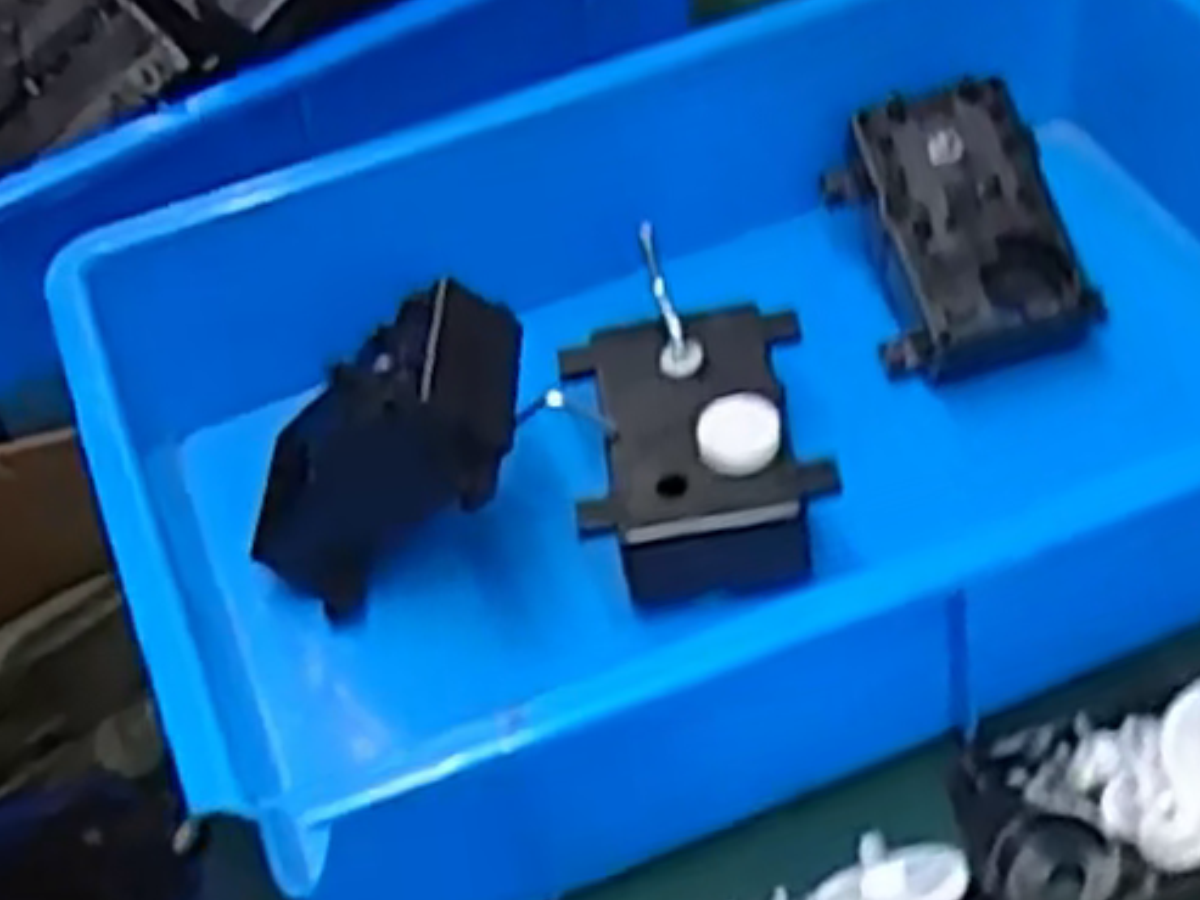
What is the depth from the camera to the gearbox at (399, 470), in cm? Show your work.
Edge pixels: (258, 564), (519, 320)
Real size across the view ≈ 11.7 cm
Apparent size = sqrt((519 - 258)^2 + (564 - 320)^2) = 357 px
Focal length ≈ 1730 px
Distance from the camera = focal length * real size / apparent size = 1730 * 11.7 / 357 = 56.7 cm
